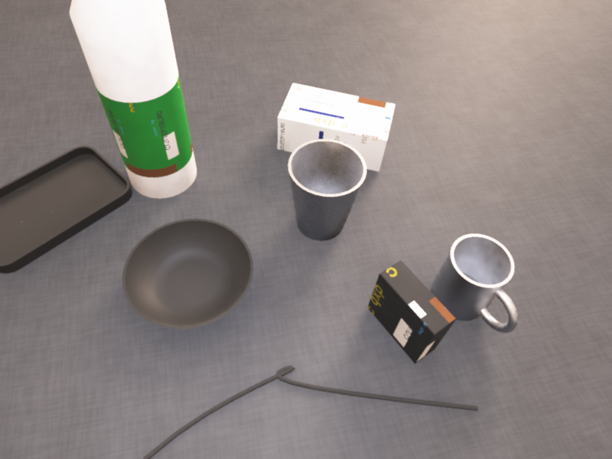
Query: Kindly provide the distance between the mug near [480, 268] and the spot at pixel [180, 289]. (in cm)
Result: about 34.5 cm
Query: Please give distance of the bowl near [187, 274] from the box near [335, 122]. (in cm)
Result: about 27.7 cm
Query: what is distance between the cup near [324, 177] and the spot at pixel [21, 363]
(in cm)
Result: about 38.8 cm
Query: From the camera, how far is the bowl near [187, 274] (cm)?
Result: about 54.5 cm
Query: the depth at the mug near [480, 268] (cm)?
Result: about 54.5 cm
Query: I'm wondering how far the spot at pixel [369, 128] is from the spot at pixel [130, 292]. (in cm)
Result: about 36.1 cm
